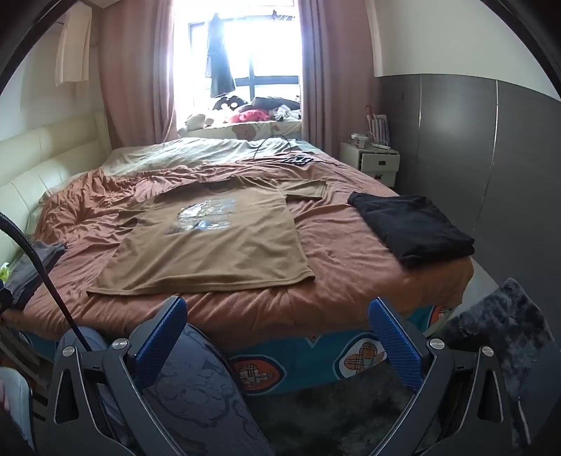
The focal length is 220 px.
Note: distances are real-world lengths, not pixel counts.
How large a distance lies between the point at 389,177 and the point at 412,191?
0.241 metres

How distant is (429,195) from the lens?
1.396 metres

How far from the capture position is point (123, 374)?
5.0 centimetres

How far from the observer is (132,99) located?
1324mm

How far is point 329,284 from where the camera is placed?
0.391 m

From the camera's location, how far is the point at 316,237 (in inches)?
20.83

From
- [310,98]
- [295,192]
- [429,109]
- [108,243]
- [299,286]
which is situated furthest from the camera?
[310,98]

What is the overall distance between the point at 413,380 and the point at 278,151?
56.25 inches

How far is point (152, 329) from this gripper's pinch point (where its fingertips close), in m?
0.076

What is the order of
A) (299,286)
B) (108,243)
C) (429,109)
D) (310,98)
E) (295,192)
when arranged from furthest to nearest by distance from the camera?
(310,98), (429,109), (295,192), (108,243), (299,286)

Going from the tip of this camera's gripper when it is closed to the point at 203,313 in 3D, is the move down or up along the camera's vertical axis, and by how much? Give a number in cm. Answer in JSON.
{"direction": "down", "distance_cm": 9.0}

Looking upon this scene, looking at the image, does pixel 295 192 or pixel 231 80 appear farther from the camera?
pixel 231 80

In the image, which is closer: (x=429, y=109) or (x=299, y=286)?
(x=299, y=286)

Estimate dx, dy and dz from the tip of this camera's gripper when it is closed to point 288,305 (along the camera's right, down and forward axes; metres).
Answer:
(0.013, 0.076, 0.226)

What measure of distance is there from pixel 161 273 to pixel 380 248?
48.8 centimetres

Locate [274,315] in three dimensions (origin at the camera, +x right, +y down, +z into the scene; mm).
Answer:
(-9, 127, 344)

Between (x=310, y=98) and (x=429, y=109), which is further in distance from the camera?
(x=310, y=98)

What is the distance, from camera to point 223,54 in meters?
1.545

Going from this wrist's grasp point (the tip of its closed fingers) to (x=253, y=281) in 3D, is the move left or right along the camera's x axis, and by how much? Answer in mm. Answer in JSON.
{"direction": "left", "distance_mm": 49}

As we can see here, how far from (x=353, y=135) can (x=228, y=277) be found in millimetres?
1665

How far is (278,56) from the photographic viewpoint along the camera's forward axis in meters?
2.135

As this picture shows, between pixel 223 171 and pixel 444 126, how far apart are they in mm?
1499

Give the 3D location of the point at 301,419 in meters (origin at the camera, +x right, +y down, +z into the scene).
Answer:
(0.054, 0.472, 0.429)

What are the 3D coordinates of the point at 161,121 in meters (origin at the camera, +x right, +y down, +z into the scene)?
(-1.003, -0.976, 1.506)

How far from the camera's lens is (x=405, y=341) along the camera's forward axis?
0.074 metres

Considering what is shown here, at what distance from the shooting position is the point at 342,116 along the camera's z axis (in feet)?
5.714

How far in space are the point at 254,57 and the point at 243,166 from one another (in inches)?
87.04
